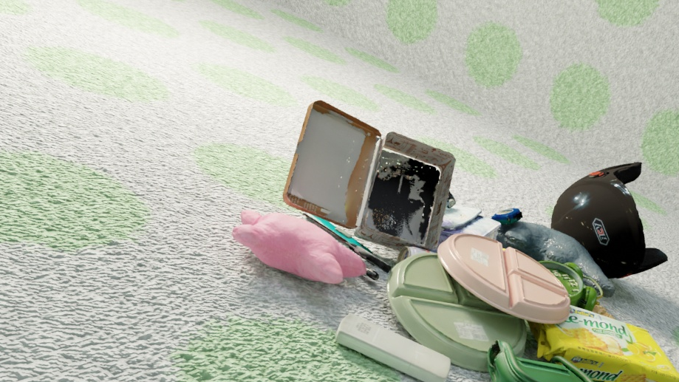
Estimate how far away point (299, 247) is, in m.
0.915
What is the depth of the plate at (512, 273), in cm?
105.6
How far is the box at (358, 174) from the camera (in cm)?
110.3
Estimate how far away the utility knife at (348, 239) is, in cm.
112.1
